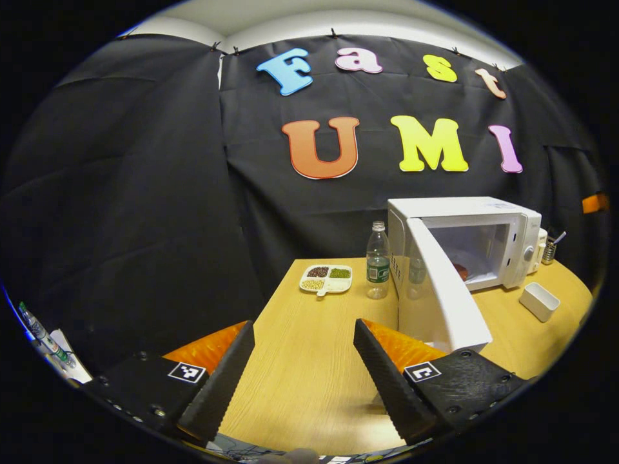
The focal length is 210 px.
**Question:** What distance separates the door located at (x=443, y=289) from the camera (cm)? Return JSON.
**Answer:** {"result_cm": 14.2}

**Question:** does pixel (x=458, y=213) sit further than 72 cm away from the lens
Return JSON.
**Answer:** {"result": false}

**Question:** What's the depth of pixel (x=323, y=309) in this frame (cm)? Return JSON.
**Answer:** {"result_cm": 46.5}

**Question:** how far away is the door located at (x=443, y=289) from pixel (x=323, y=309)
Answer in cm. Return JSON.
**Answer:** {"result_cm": 36.8}

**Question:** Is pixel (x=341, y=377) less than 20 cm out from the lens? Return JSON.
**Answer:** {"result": false}

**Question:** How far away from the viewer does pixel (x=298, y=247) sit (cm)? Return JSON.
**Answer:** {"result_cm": 82.2}

